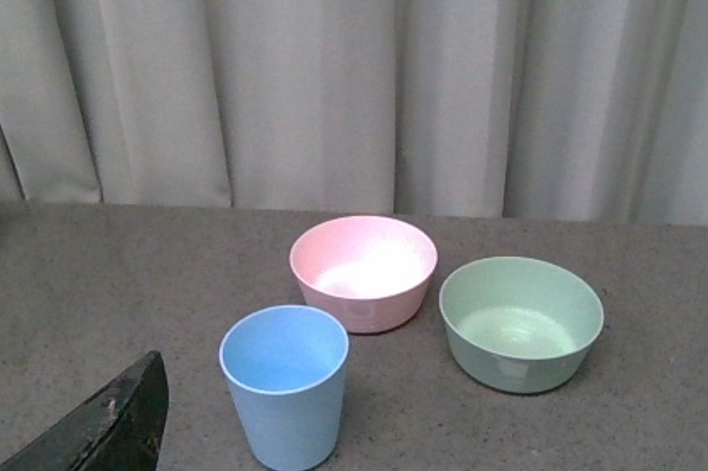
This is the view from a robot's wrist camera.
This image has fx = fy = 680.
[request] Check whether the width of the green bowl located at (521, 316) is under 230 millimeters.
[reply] Yes.
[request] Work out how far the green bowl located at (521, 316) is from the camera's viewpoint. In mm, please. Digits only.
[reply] 547
